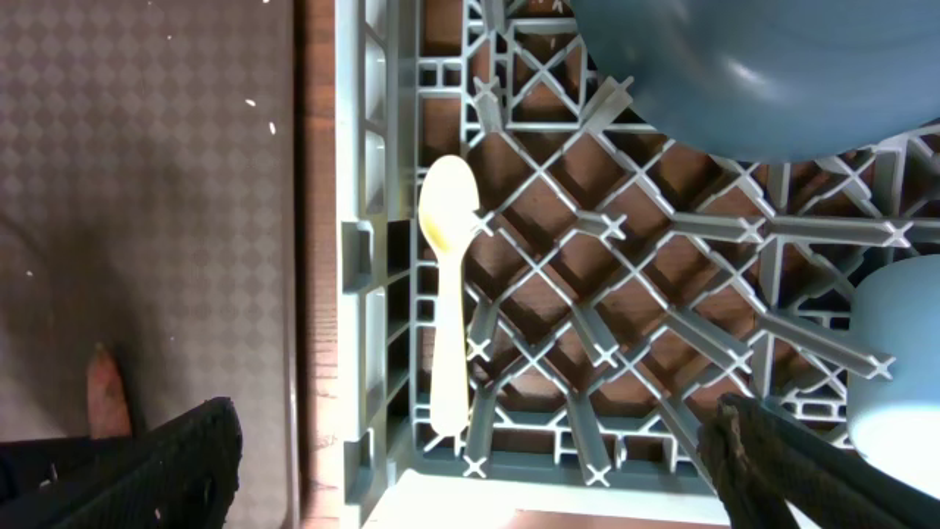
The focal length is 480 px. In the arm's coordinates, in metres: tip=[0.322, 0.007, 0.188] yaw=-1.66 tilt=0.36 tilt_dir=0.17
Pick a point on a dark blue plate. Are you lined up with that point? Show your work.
Dark blue plate: at (735, 74)
Where the gripper would land: (496, 301)
Error right in the picture ≈ 0.090 m
Error up in the picture ≈ 0.098 m
Picture right, in the arm's axes = (cos(yaw), sin(yaw)) = (cos(-1.66), sin(-1.66)) = (-0.089, -0.996)
Picture up, in the arm's axes = (-sin(yaw), cos(yaw)) = (0.996, -0.089)
Move = error right × picture right + error up × picture up = 0.090 × (-0.089, -0.996) + 0.098 × (0.996, -0.089) = (0.090, -0.098) m
New position = tip + move = (0.322, 0.007) + (0.090, -0.098) = (0.412, -0.091) m
Length of the move = √(0.090² + (-0.098)²) = 0.133 m
Lined up (within 0.02 m)? 0.133 ≥ 0.02, so no
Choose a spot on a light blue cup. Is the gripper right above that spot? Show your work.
Light blue cup: at (904, 353)
Where the gripper would land: (496, 301)
Error right in the picture ≈ 0.164 m
Error up in the picture ≈ -0.007 m
Picture right, in the arm's axes = (cos(yaw), sin(yaw)) = (cos(-1.66), sin(-1.66)) = (-0.089, -0.996)
Picture up, in the arm's axes = (-sin(yaw), cos(yaw)) = (0.996, -0.089)
Move = error right × picture right + error up × picture up = 0.164 × (-0.089, -0.996) + (-0.007) × (0.996, -0.089) = (-0.022, -0.163) m
New position = tip + move = (0.322, 0.007) + (-0.022, -0.163) = (0.300, -0.156) m
Length of the move = √((-0.022)² + (-0.163)²) = 0.164 m
Lined up (within 0.02 m)? 0.164 ≥ 0.02, so no
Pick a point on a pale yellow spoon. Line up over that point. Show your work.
Pale yellow spoon: at (447, 294)
Where the gripper would land: (496, 301)
Error right in the picture ≈ -0.027 m
Error up in the picture ≈ 0.004 m
Picture right, in the arm's axes = (cos(yaw), sin(yaw)) = (cos(-1.66), sin(-1.66)) = (-0.089, -0.996)
Picture up, in the arm's axes = (-sin(yaw), cos(yaw)) = (0.996, -0.089)
Move = error right × picture right + error up × picture up = -0.027 × (-0.089, -0.996) + 0.004 × (0.996, -0.089) = (0.006, 0.027) m
New position = tip + move = (0.322, 0.007) + (0.006, 0.027) = (0.328, 0.034) m
Length of the move = √(0.006² + 0.027²) = 0.028 m
Lined up to begin with (within 0.02 m)? 0.028 ≥ 0.02, so no
